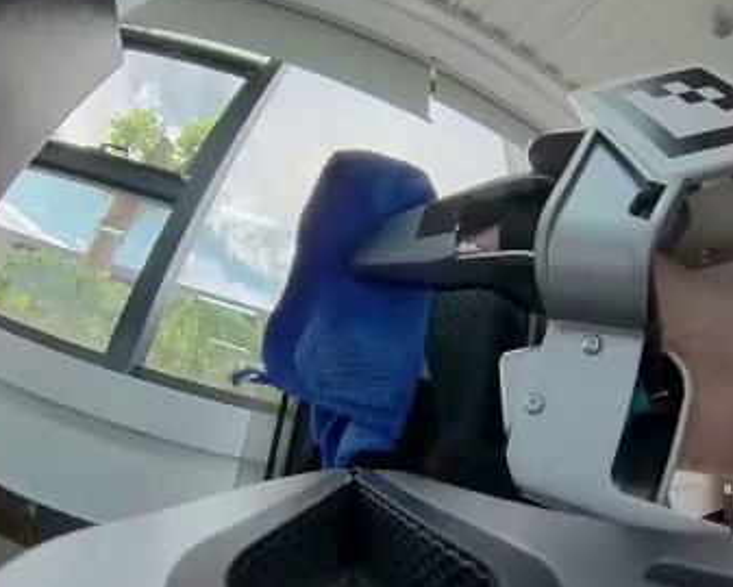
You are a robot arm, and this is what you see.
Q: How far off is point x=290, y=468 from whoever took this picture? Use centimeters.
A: Roughly 15.5 cm.
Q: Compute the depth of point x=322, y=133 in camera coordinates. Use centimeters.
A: Roughly 143.2 cm.
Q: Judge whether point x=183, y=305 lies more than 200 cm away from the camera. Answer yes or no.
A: No.
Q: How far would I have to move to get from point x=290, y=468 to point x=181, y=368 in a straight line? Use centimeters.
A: Roughly 90.1 cm.
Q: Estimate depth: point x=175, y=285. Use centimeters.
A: Roughly 95.5 cm.
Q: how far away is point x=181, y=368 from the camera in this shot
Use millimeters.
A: Roughly 884 mm.
